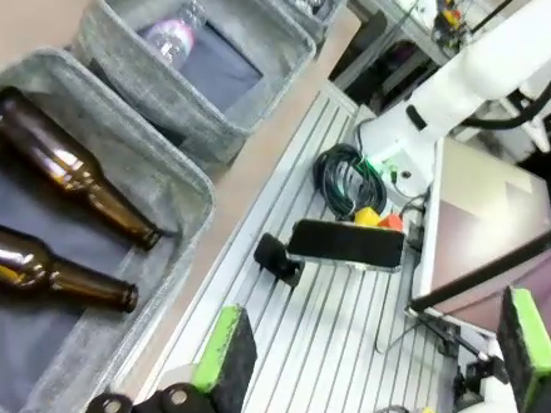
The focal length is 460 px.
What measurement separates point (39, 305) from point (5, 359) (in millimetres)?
55

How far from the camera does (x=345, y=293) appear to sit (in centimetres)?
74.7

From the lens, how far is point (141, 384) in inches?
14.07

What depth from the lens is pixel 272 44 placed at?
645mm

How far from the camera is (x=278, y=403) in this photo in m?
0.575

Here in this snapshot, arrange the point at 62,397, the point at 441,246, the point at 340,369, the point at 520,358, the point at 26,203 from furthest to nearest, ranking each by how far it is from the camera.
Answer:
the point at 441,246 → the point at 340,369 → the point at 26,203 → the point at 62,397 → the point at 520,358

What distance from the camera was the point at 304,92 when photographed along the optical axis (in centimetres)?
70.9

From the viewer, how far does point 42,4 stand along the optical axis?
47.2 cm

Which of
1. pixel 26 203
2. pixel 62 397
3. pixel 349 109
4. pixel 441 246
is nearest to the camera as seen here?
pixel 62 397

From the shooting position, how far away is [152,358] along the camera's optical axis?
1.243ft

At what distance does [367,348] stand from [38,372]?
0.536m

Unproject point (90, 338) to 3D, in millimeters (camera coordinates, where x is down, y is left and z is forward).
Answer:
(108, 150, 340)

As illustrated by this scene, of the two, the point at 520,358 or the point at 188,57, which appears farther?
the point at 188,57

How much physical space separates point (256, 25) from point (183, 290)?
409 millimetres

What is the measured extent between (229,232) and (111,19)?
0.833 feet

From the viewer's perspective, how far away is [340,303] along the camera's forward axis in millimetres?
730

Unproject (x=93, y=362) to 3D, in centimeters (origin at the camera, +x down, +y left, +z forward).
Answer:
(12.3, 14.4, 32.6)

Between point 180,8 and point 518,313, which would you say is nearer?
point 518,313

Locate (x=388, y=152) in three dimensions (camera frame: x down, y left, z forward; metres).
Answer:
(-0.109, -0.230, 0.903)

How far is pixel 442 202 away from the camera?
958 millimetres

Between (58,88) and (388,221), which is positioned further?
(388,221)

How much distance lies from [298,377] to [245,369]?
528mm

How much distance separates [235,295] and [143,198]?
24.9cm
